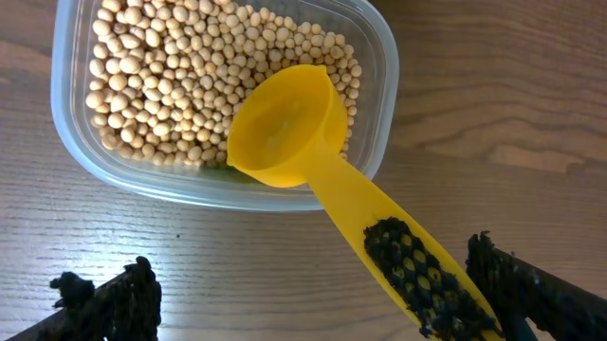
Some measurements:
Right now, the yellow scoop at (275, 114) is 0.09 meters from the gripper tips.
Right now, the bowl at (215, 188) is 0.08 meters from the gripper tips.
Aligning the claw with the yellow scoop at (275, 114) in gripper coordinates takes 0.01 meters left and 0.03 meters up.
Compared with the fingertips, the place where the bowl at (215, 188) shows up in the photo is higher.
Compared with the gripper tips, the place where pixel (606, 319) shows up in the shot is lower.
